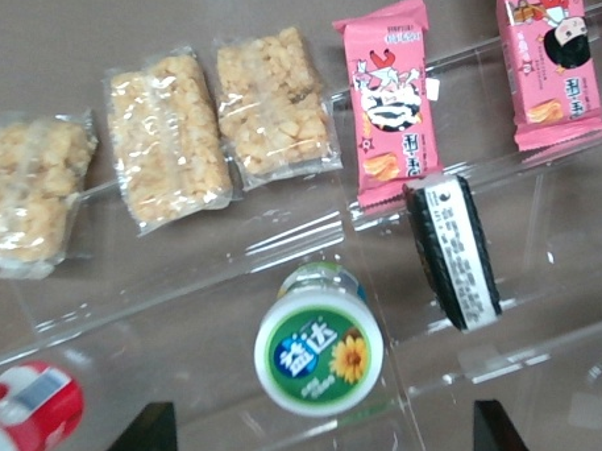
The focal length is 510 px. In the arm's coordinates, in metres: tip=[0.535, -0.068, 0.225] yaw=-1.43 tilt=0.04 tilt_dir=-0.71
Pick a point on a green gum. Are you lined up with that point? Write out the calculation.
Green gum: pixel (318, 354)
Spot straight below the gripper: (334, 342)
Error right in the picture ~ -0.008 m
Error up in the picture ~ -0.005 m
Picture right, in the arm's axes = (cos(yaw), sin(yaw)) = (cos(-1.43), sin(-1.43)) = (0.140, -0.990)
Picture up, in the arm's axes = (-sin(yaw), cos(yaw)) = (0.990, 0.140)
Move = error right * picture right + error up * picture up = -0.008 * (0.140, -0.990) + (-0.005) * (0.990, 0.140) = (-0.006, 0.007) m
Target = tip + move = (0.535, -0.068) + (-0.006, 0.007) = (0.529, -0.061) m
Length of the move = sqrt((-0.006)**2 + 0.007**2) = 0.009 m
Lined up (within 0.02 m)? 0.009 < 0.02, so yes
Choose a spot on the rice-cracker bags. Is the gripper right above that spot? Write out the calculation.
Rice-cracker bags: pixel (169, 154)
Spot straight below the gripper: (334, 342)
Error right in the picture ~ -0.110 m
Error up in the picture ~ 0.087 m
Picture right, in the arm's axes = (cos(yaw), sin(yaw)) = (cos(-1.43), sin(-1.43)) = (0.140, -0.990)
Picture up, in the arm's axes = (-sin(yaw), cos(yaw)) = (0.990, 0.140)
Move = error right * picture right + error up * picture up = -0.110 * (0.140, -0.990) + 0.087 * (0.990, 0.140) = (0.071, 0.121) m
Target = tip + move = (0.535, -0.068) + (0.071, 0.121) = (0.606, 0.053) m
Length of the move = sqrt(0.071**2 + 0.121**2) = 0.140 m
Lined up (within 0.02 m)? 0.140 >= 0.02, so no
